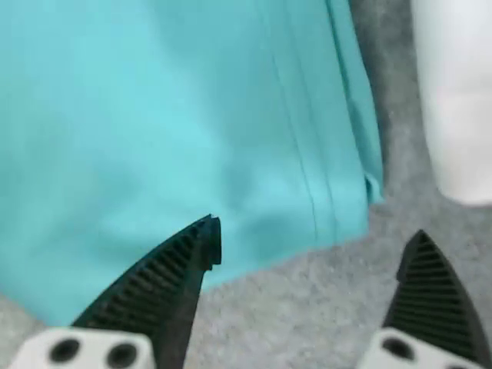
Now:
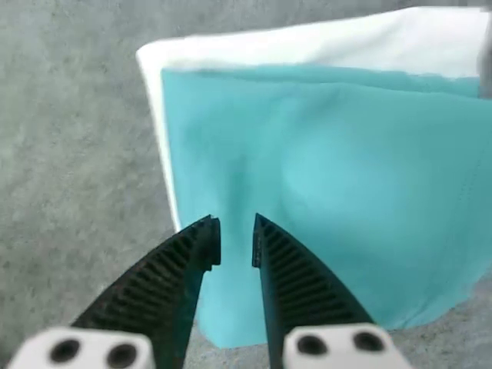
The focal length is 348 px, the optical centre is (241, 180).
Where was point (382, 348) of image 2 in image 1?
on the gripper
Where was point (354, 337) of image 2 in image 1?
on the gripper
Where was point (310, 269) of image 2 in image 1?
on the gripper
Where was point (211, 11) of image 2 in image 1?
out of view
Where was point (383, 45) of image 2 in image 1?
out of view
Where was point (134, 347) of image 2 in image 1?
on the gripper
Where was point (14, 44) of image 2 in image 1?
out of view
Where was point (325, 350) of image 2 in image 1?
on the gripper
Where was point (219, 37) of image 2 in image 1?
out of view
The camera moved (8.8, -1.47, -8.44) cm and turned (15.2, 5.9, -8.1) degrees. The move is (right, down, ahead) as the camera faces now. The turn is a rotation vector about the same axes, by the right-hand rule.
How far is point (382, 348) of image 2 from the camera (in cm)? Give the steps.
In image 1: it moves with the camera, so can't triangulate
Depth ≈ 7.5 cm
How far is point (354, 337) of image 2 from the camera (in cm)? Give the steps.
In image 1: it moves with the camera, so can't triangulate
Depth ≈ 7.8 cm
